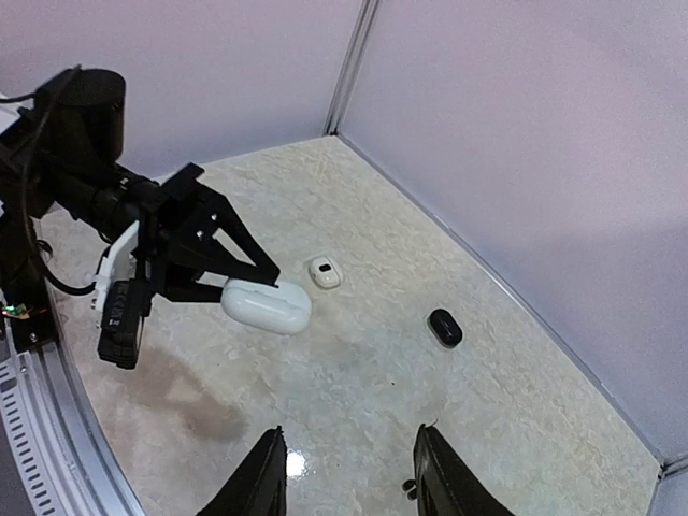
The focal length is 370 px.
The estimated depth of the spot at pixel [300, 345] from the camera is 49.4 centimeters.
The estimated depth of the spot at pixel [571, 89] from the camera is 49.2 centimeters.
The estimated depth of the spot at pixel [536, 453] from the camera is 46.2 centimeters.
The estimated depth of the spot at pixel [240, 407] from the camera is 41.1 centimeters.
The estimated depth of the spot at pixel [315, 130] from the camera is 92.4 centimeters.
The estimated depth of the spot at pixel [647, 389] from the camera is 52.8 centimeters.
